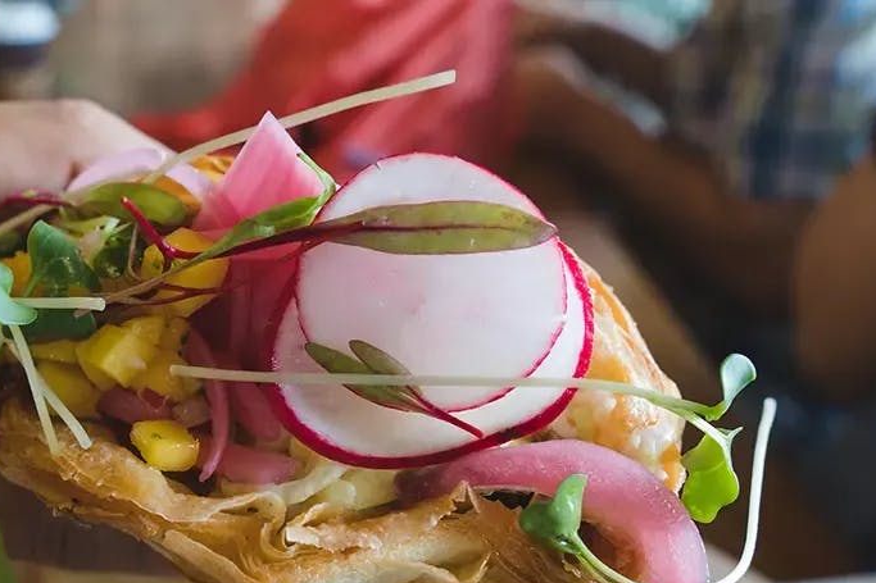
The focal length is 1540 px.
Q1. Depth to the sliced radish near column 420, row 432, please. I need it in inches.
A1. 8.0

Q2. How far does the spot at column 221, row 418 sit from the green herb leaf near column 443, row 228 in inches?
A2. 1.6

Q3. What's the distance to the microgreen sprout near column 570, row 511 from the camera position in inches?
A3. 7.3

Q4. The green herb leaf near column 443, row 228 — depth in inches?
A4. 7.4

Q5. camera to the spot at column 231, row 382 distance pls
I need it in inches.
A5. 8.3

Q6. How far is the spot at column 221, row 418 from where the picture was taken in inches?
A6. 8.1

